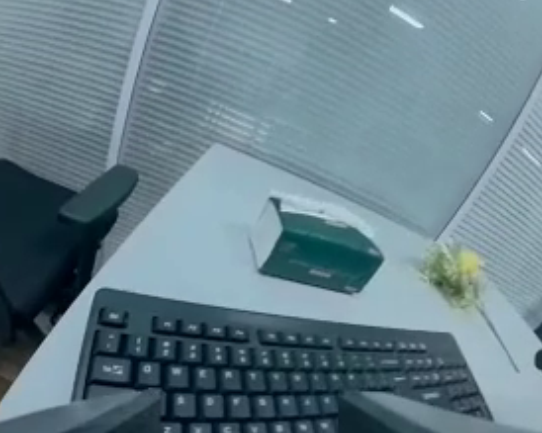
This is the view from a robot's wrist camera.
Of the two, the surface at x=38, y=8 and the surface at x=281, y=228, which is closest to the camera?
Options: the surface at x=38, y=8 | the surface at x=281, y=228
the surface at x=281, y=228
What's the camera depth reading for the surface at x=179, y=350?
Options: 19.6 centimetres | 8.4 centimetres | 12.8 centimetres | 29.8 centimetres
19.6 centimetres
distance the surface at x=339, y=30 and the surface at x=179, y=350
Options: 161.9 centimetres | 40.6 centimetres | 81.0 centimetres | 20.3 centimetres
81.0 centimetres
